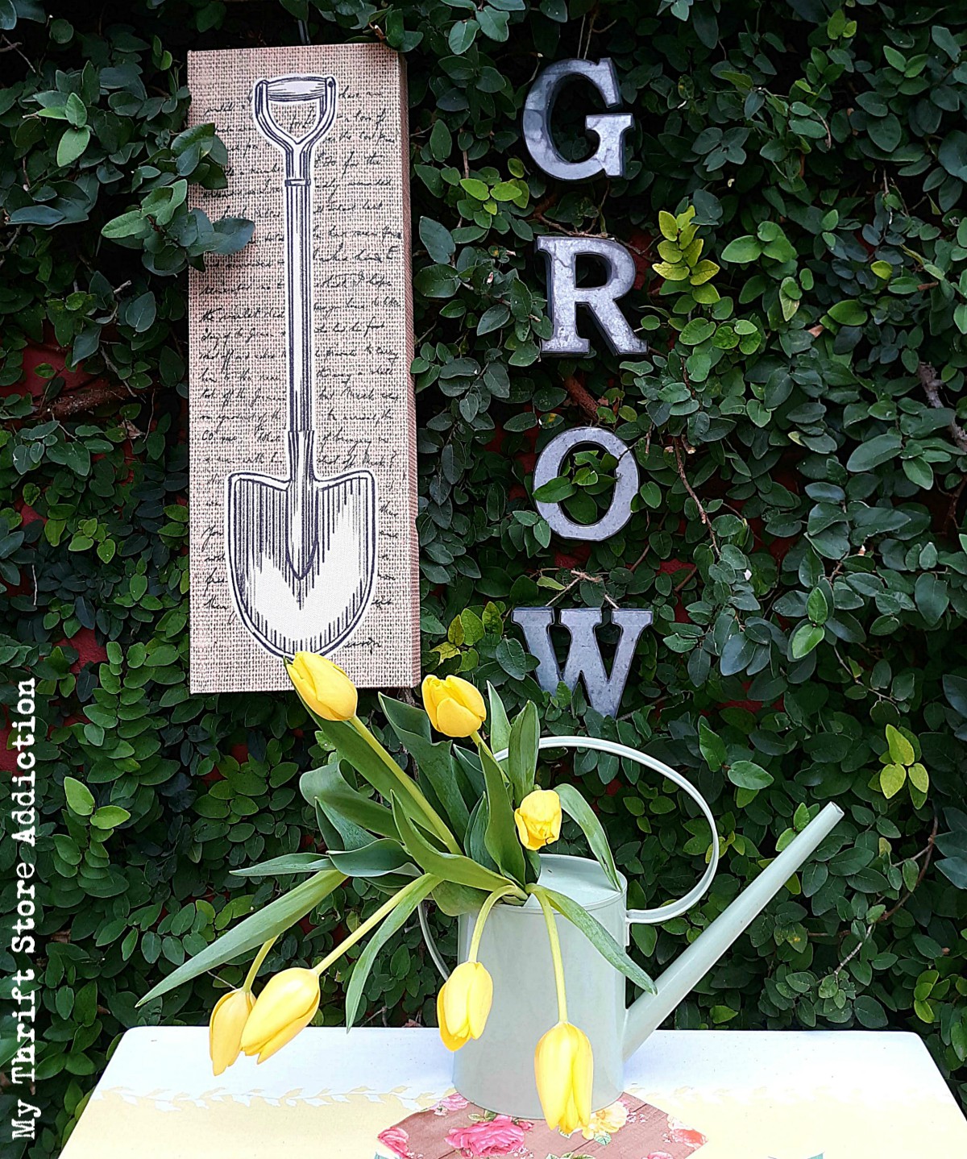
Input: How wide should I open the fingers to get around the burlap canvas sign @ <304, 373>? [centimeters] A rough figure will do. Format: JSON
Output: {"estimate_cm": 16}
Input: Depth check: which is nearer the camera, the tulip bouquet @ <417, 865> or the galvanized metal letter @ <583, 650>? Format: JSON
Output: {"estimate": "tulip bouquet"}
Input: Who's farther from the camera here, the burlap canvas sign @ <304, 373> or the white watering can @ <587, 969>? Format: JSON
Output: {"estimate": "burlap canvas sign"}
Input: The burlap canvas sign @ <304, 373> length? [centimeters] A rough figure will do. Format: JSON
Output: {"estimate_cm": 46}
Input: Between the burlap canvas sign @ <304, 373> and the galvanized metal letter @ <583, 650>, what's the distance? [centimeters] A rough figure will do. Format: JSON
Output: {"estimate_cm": 29}
